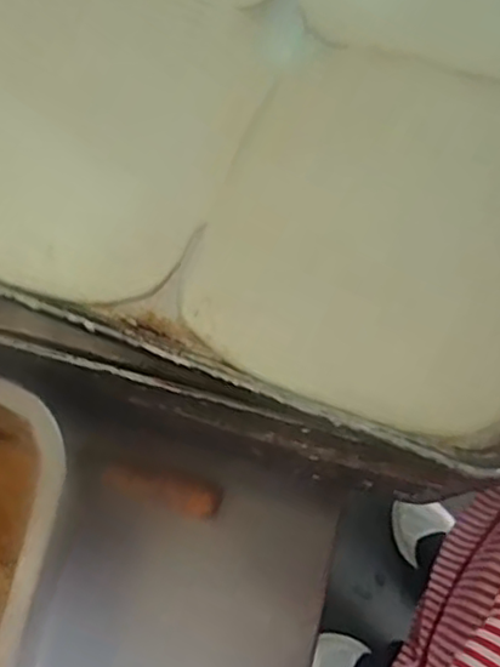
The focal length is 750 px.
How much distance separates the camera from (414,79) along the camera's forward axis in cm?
41.9

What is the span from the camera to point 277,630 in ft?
2.55

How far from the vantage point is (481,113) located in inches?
16.29

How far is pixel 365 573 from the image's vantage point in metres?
1.26

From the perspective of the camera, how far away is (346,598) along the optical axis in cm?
122.9

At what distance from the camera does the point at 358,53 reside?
42.2cm

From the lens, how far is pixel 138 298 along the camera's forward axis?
394 mm

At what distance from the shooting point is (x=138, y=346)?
36.2cm
